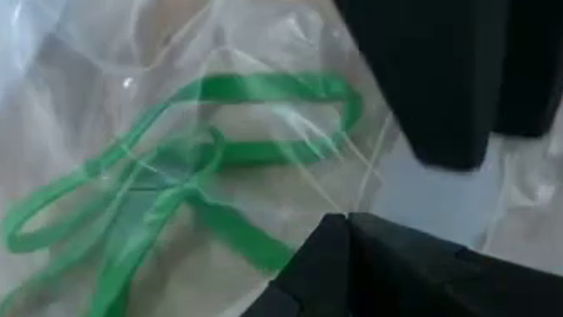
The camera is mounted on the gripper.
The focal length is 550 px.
Does the camera see pixel (174, 22) from a shorter distance than pixel (400, 248)? Format: JSON
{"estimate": false}
How far is pixel (243, 255) from me, looking through this camera? [millimeters] Format: JSON
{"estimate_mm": 116}
Estimate the camera's range to pixel (135, 307). [millimeters] Format: JSON
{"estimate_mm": 117}
